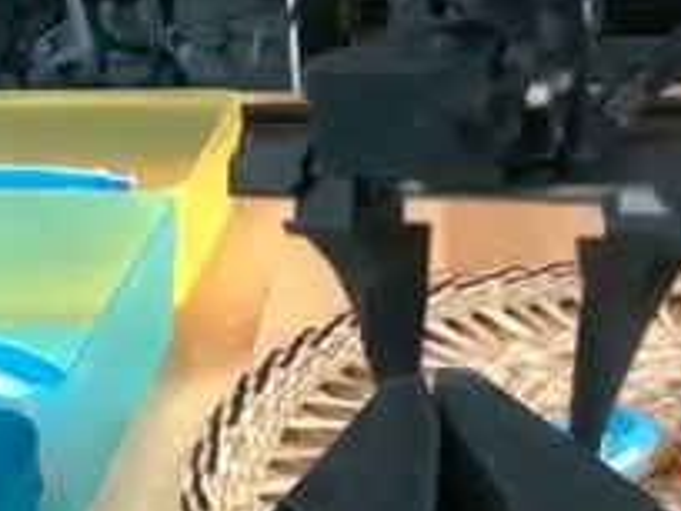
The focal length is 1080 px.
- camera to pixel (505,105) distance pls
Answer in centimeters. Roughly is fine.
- Pixel (505,105) sits about 29 cm away.
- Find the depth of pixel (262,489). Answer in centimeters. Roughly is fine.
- Pixel (262,489) sits about 39 cm away.
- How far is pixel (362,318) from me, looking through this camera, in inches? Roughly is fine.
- I'd say 15 in.
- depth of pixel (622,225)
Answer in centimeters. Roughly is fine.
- Estimated at 31 cm.
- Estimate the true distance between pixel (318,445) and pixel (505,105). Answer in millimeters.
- About 180 mm apart.
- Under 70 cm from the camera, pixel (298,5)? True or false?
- False.
